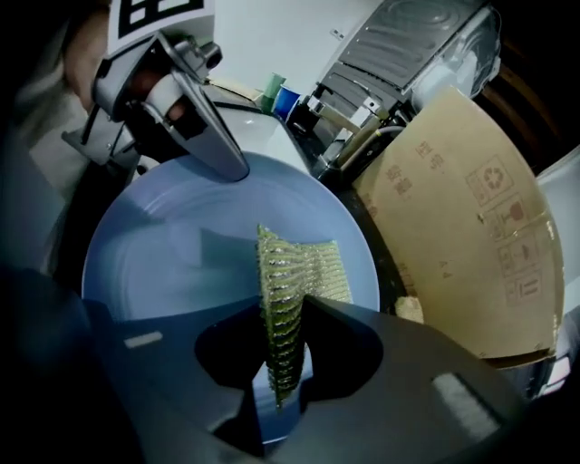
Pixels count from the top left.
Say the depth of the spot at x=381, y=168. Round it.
around 25 centimetres
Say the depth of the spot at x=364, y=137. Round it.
around 23 centimetres
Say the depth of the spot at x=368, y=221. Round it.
around 27 centimetres
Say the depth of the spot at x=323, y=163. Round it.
around 29 centimetres
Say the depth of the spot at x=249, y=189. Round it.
around 14 centimetres
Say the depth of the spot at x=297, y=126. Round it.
around 33 centimetres
